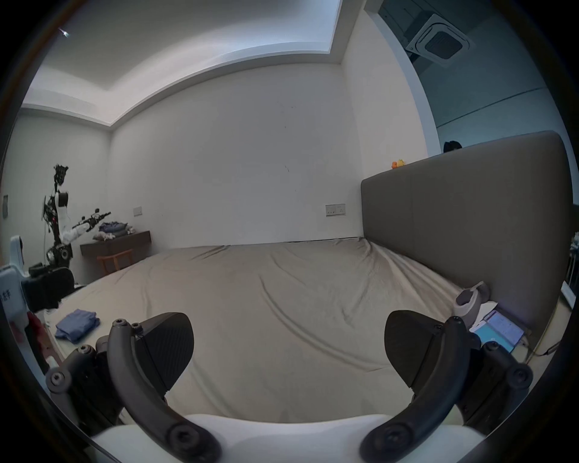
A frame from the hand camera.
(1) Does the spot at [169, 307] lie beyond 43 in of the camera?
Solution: no
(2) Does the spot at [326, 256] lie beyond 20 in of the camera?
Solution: yes
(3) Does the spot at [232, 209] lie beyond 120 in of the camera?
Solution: no
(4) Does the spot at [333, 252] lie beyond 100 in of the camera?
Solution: no
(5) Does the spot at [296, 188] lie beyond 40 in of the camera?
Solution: yes
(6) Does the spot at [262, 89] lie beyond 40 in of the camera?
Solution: yes
